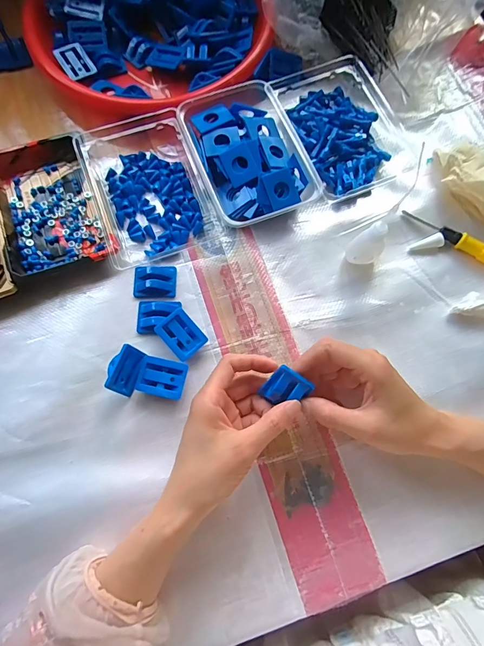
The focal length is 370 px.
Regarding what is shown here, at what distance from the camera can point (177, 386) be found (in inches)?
13.88

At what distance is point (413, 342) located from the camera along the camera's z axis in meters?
0.384

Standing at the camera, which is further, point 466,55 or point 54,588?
point 466,55

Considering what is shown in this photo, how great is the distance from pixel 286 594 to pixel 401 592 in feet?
0.436

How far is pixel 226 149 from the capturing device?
16.11 inches

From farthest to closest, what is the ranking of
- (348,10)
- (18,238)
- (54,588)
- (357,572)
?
(348,10) → (18,238) → (357,572) → (54,588)

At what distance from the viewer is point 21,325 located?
384 mm

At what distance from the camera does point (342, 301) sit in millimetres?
392

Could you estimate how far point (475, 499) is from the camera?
1.104 feet

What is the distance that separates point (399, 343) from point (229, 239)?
0.212m

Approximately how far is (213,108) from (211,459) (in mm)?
375

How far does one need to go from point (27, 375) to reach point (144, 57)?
1.353 ft

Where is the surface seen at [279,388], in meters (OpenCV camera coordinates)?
(0.032, 0.055, 0.312)

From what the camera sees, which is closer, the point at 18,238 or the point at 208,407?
the point at 208,407

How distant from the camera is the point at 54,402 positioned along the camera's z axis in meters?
0.361

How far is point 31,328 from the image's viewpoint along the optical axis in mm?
382

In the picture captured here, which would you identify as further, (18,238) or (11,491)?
(18,238)

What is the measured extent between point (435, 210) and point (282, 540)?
38.0 centimetres

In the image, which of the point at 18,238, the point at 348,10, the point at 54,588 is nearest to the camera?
the point at 54,588

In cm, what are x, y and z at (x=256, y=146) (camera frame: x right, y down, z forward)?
(1.6, -19.2, 40.5)

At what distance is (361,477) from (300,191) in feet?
0.975

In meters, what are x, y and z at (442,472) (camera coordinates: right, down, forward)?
(0.185, 0.138, 0.343)

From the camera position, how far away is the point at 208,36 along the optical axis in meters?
0.451
